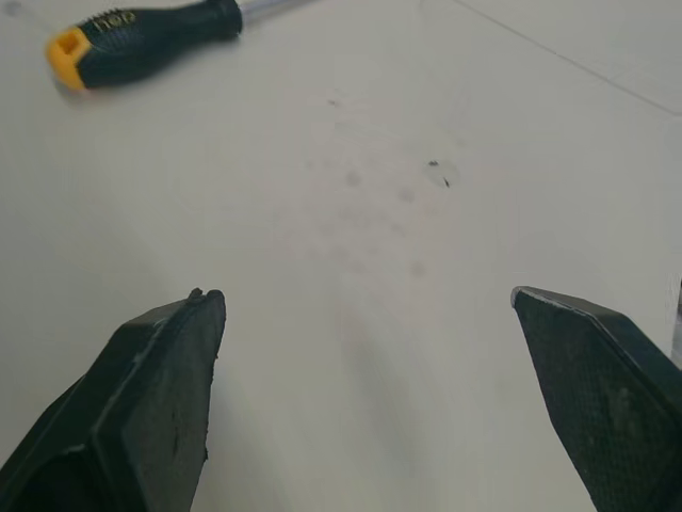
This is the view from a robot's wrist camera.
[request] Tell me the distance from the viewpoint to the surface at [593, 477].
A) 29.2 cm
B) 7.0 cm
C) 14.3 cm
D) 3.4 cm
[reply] B
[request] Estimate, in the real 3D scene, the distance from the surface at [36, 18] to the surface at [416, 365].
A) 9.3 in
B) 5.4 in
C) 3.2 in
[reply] A
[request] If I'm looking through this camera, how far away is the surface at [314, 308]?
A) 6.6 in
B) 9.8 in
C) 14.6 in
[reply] A
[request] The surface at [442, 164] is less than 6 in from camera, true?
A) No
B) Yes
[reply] A
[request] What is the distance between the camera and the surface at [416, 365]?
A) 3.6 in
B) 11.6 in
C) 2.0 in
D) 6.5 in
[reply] D
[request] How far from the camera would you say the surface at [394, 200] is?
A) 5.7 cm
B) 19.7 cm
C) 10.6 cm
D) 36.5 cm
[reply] B
